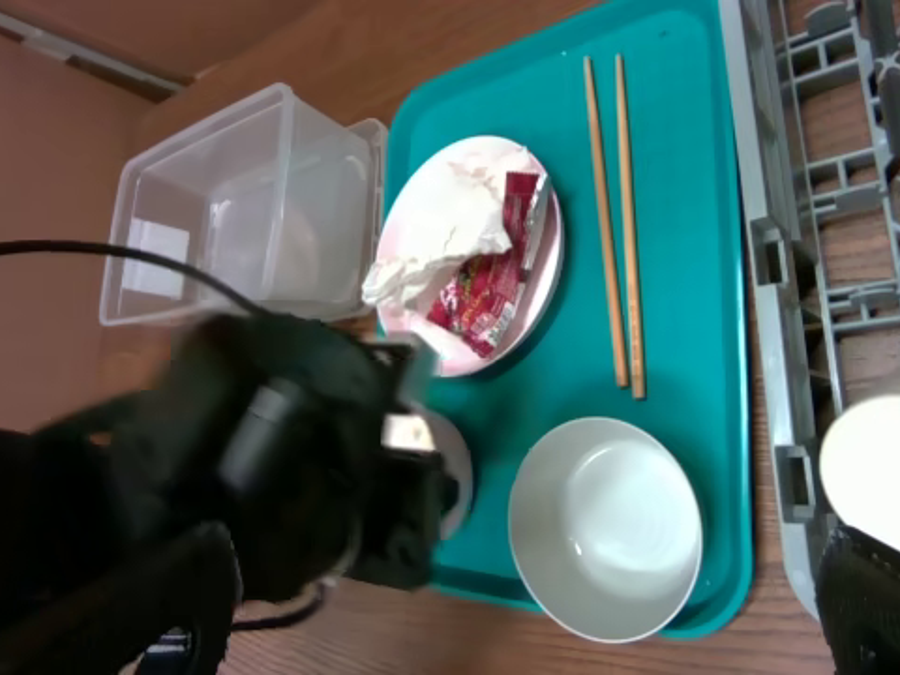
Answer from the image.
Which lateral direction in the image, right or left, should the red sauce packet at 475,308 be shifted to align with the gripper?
right
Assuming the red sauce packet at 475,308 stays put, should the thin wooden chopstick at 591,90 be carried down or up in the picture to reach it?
down
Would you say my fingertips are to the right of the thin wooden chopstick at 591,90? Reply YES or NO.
NO.
